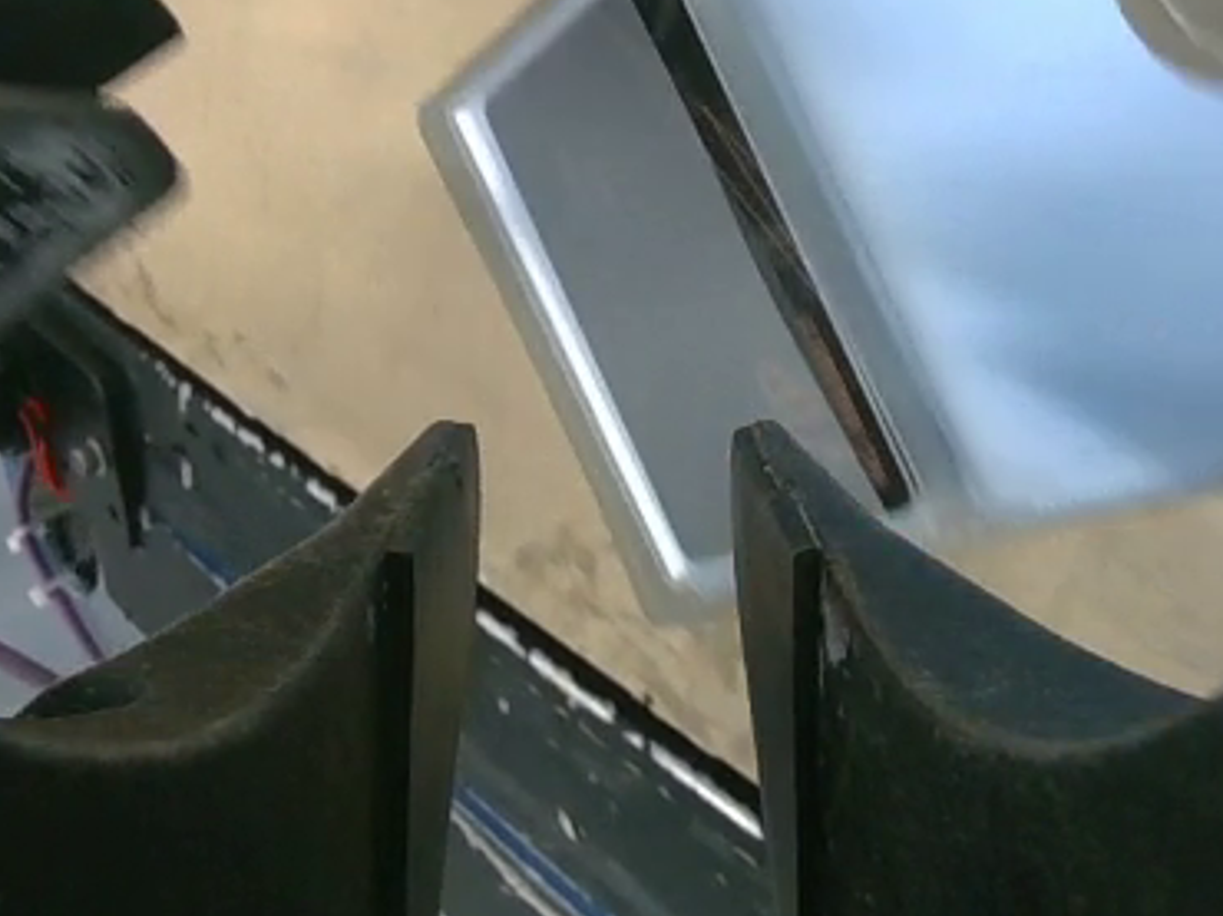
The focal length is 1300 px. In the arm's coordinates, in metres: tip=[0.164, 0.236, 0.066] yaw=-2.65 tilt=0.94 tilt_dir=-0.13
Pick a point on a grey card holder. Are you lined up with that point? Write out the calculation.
Grey card holder: at (1065, 124)
Going straight down, the gripper lands at: (844, 340)
Error right in the picture ~ 0.029 m
Error up in the picture ~ 0.037 m
Picture right, in the arm's axes = (cos(yaw), sin(yaw)) = (cos(-2.65), sin(-2.65)) = (-0.882, -0.472)
Picture up, in the arm's axes = (-sin(yaw), cos(yaw)) = (0.472, -0.882)
Move = error right * picture right + error up * picture up = 0.029 * (-0.882, -0.472) + 0.037 * (0.472, -0.882) = (-0.008, -0.046) m
Goal = tip + move = (0.164, 0.236) + (-0.008, -0.046) = (0.156, 0.190) m
Length of the move = sqrt((-0.008)**2 + (-0.046)**2) = 0.047 m
Lined up (within 0.02 m)? 0.047 >= 0.02, so no
